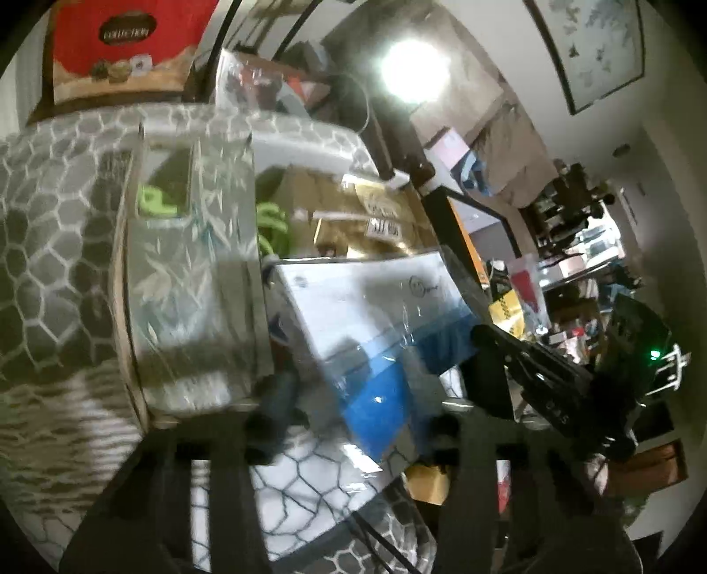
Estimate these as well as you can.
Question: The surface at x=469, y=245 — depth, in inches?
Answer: Roughly 13.6 inches from the viewpoint.

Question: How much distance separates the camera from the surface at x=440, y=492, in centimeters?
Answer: Somewhere near 70.8 centimeters.

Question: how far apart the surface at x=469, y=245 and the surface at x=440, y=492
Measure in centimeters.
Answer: My estimate is 87.1 centimeters.

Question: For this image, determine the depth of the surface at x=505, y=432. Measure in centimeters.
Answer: Estimated at 6.4 centimeters.

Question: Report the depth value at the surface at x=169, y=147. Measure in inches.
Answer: About 4.7 inches from the camera.

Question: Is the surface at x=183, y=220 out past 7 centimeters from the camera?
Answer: Yes.

